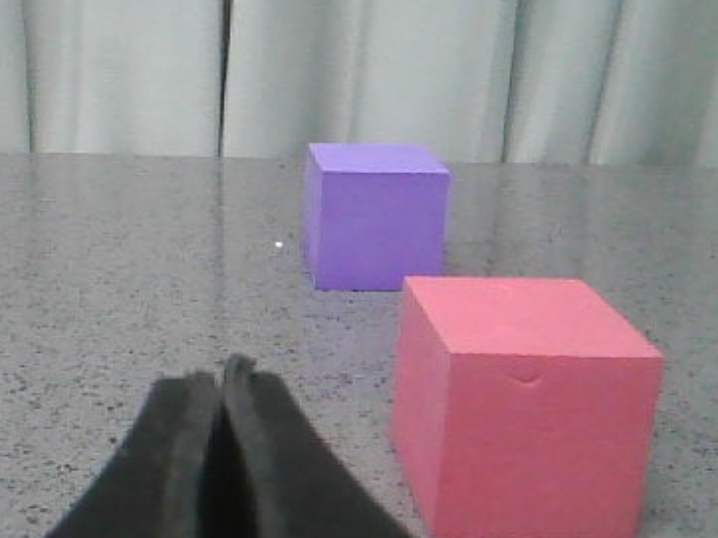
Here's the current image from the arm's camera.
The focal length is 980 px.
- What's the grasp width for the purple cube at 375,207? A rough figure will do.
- Approx. 0.07 m
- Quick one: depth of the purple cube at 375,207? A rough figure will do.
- Approx. 0.46 m
